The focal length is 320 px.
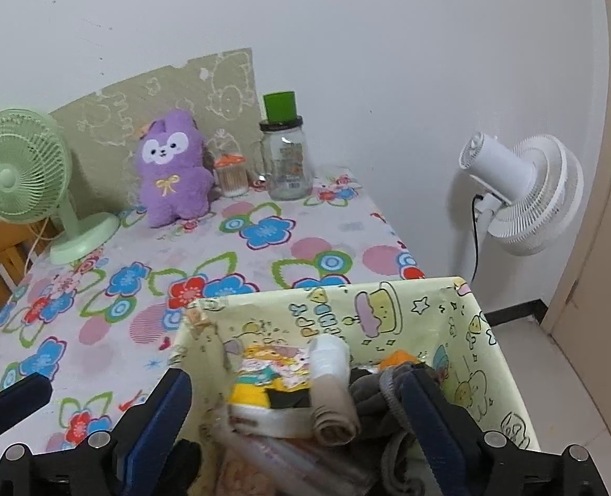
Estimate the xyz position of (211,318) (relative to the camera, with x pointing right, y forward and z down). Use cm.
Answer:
(-6.5, 21.3, 4.8)

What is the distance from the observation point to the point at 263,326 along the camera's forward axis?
0.716 ft

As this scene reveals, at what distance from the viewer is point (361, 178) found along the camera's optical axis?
711 mm

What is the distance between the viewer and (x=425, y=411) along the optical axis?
0.275 feet

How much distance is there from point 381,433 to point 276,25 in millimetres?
649

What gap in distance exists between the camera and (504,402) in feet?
0.428

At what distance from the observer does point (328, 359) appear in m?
0.180

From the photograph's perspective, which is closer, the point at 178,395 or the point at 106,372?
the point at 178,395

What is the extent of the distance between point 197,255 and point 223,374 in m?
0.256

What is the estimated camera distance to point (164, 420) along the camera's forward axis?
78 millimetres

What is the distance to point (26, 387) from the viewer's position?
0.105m

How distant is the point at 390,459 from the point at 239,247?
0.359 meters

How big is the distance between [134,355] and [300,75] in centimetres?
56.3

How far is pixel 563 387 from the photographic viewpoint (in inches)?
33.22

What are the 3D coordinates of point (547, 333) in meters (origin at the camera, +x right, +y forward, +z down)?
(1.041, 1.054, 0.326)

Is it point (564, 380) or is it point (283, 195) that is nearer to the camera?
point (283, 195)

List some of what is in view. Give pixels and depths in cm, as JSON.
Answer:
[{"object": "yellow box", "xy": [482, 343], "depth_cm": 16.4}, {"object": "cartoon pack", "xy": [270, 375], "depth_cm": 18.7}, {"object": "desk", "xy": [131, 307], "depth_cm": 36.6}, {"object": "white-and-tan roll", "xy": [333, 390], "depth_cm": 15.1}]

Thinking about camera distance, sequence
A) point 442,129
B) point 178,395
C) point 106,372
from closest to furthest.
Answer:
point 178,395 < point 106,372 < point 442,129
